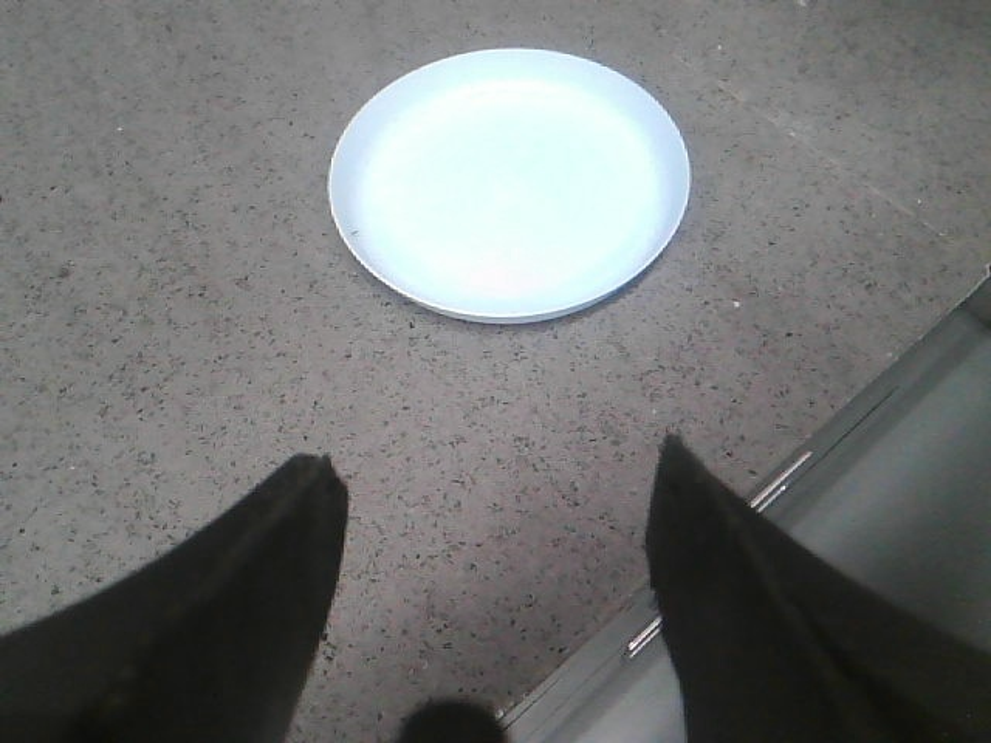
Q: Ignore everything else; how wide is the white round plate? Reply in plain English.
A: Somewhere near 18.2 cm.
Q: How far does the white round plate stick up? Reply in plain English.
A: I'd say 1.8 cm.
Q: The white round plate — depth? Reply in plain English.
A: 40.4 cm from the camera.
